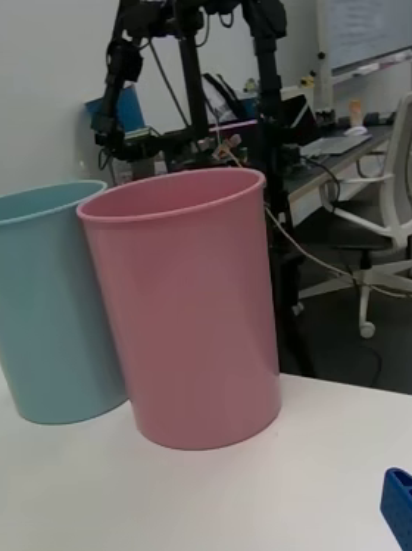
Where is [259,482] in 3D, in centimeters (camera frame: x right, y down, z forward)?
(4.4, 16.9, 46.5)

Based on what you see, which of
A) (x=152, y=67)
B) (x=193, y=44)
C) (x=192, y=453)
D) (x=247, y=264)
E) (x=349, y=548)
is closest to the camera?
(x=349, y=548)

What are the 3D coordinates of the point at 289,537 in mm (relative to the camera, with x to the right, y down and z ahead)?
(60, 188, 406)

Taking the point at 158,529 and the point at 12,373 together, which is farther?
the point at 12,373

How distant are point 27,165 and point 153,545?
177.2 centimetres

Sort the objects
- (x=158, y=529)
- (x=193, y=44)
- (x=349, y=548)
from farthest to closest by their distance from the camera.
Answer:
(x=193, y=44)
(x=158, y=529)
(x=349, y=548)

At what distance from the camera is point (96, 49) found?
2.223m

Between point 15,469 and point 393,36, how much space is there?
435.4 centimetres

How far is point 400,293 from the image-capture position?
2680 millimetres

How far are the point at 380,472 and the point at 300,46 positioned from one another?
359.1cm

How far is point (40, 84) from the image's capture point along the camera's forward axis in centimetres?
201.7

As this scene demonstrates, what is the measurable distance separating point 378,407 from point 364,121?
8.784 ft

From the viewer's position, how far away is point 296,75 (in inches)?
144.34

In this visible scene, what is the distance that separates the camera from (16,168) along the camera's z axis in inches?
76.85

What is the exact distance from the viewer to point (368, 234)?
2.383m

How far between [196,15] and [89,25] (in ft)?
4.331

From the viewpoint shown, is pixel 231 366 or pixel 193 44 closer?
pixel 231 366

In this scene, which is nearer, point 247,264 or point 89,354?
point 247,264

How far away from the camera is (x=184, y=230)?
1.445 ft

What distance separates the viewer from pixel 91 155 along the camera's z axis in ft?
7.362

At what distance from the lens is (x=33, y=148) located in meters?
2.007

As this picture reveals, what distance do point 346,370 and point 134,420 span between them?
173.6cm

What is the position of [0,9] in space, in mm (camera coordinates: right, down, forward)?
(-654, -844, 1868)
